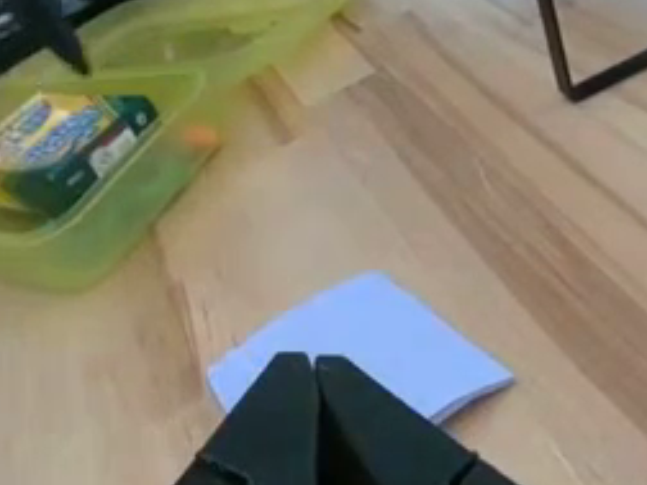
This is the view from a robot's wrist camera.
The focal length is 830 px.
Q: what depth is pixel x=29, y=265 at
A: 15.5 inches
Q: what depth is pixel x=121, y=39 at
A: 23.7 inches
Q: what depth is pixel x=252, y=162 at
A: 16.6 inches
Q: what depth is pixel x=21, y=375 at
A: 14.0 inches
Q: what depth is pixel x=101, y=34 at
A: 24.9 inches
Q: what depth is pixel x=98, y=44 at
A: 24.0 inches
